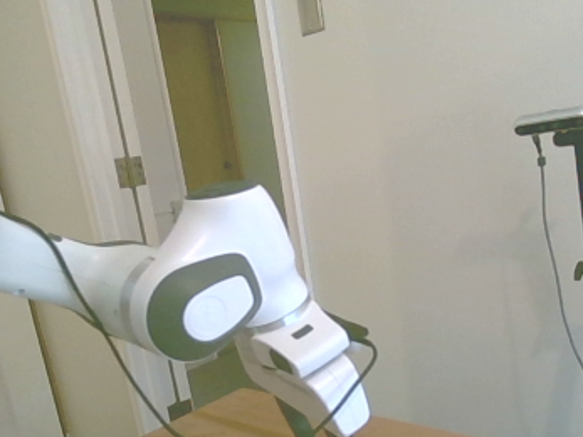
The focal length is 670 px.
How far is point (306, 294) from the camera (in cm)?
65.5
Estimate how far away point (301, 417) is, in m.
0.77
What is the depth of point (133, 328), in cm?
56.7
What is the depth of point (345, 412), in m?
0.63
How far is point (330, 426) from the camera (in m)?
0.66
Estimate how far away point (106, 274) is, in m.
0.61
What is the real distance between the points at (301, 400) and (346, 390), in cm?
7.3
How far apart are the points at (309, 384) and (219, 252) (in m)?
0.15
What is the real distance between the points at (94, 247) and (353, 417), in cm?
29.3
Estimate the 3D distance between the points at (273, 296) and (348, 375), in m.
0.10
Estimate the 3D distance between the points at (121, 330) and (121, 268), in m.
0.06
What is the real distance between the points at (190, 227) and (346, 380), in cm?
20.0
